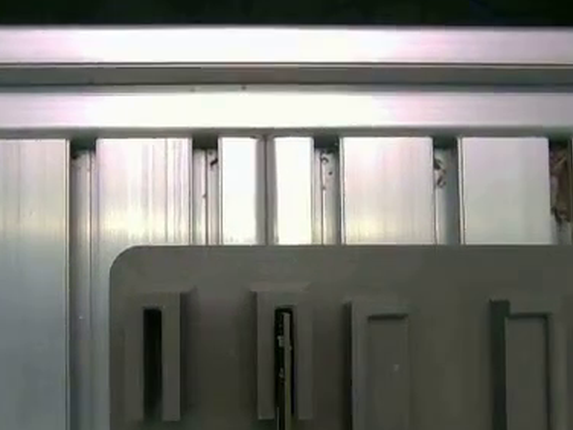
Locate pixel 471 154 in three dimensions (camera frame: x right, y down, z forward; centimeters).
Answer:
(6.1, -2.0, 20.8)

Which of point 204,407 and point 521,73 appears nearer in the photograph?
point 204,407

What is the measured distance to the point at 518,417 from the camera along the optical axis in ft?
0.590

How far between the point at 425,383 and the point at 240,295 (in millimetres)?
64

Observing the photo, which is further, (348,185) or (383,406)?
(348,185)

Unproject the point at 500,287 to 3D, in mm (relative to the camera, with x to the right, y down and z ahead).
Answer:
(67, 23, 194)

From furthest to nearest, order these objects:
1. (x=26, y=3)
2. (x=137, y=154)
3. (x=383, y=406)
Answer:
(x=26, y=3), (x=137, y=154), (x=383, y=406)

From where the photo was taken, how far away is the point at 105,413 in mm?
183

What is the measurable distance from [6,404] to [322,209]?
120 mm

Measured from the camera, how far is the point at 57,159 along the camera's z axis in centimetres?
19.5

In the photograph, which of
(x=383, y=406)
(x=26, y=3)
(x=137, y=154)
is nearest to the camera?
(x=383, y=406)

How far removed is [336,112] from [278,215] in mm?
40

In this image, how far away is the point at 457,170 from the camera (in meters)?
0.207

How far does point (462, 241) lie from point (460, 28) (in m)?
0.072

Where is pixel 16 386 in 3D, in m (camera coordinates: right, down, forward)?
(-0.086, 0.054, 0.182)

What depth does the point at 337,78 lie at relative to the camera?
209mm

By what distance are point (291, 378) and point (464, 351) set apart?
56mm

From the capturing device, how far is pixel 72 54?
19.9 centimetres

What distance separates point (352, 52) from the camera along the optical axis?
0.208 metres

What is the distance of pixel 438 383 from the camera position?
0.187m

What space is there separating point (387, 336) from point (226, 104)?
0.299ft

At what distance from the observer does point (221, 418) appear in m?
0.180

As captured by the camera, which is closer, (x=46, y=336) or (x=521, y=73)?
(x=46, y=336)
